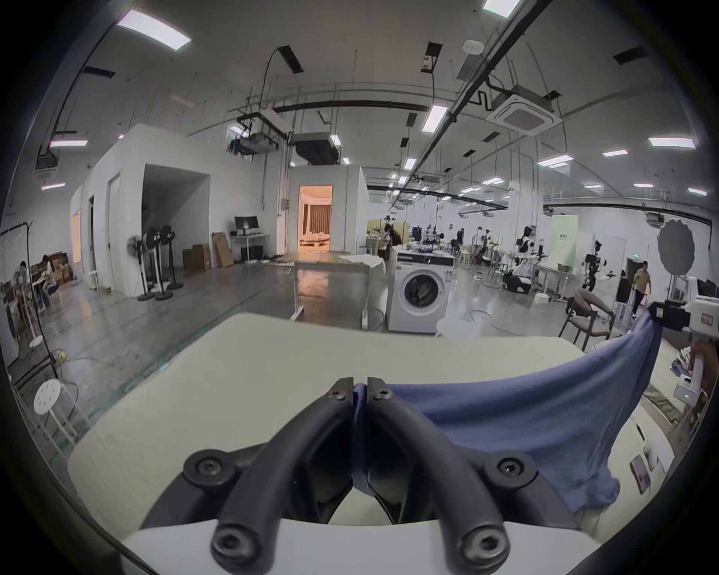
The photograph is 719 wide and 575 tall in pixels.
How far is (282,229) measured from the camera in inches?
257.93

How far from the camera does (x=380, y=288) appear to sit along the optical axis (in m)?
3.834

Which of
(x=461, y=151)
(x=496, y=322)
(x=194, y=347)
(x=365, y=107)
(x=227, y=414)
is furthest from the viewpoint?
(x=461, y=151)

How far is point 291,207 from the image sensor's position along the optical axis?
6.603 metres

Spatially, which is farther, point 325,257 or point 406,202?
point 406,202

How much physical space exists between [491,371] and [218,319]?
8.549 ft

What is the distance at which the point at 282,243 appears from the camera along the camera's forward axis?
6689mm

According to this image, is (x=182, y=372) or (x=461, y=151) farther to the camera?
(x=461, y=151)

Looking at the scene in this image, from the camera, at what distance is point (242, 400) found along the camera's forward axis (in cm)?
50.5

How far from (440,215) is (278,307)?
7.086 m

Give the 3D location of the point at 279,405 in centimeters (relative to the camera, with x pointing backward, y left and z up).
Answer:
(-51.9, 23.2, -33.6)

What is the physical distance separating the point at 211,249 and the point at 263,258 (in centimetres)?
172.7

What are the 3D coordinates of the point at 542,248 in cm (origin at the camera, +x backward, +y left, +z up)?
(-508.3, -585.2, 125.6)

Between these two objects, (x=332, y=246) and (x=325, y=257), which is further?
(x=332, y=246)

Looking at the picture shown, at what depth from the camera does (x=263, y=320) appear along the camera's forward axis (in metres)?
1.017

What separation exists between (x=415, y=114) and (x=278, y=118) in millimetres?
4917

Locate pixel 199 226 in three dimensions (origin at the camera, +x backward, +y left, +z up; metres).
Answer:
(-4.185, 4.016, 1.544)

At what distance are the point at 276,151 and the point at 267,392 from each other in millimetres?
7108

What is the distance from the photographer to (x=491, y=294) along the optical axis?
154.37 inches

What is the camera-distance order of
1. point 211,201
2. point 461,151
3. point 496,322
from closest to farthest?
1. point 496,322
2. point 211,201
3. point 461,151

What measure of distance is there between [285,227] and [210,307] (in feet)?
16.017

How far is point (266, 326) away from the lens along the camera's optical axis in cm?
96.3

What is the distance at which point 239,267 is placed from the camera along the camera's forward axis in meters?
4.773
